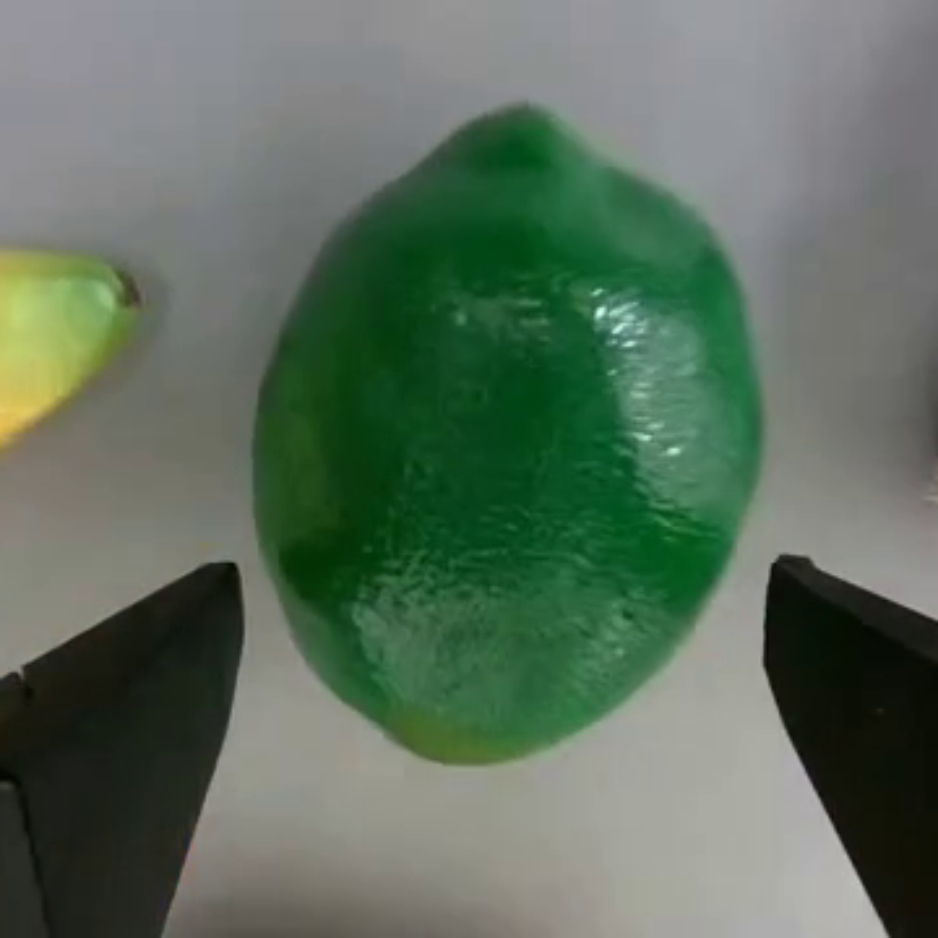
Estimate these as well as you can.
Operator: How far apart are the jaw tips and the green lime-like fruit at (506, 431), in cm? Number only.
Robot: 2.9
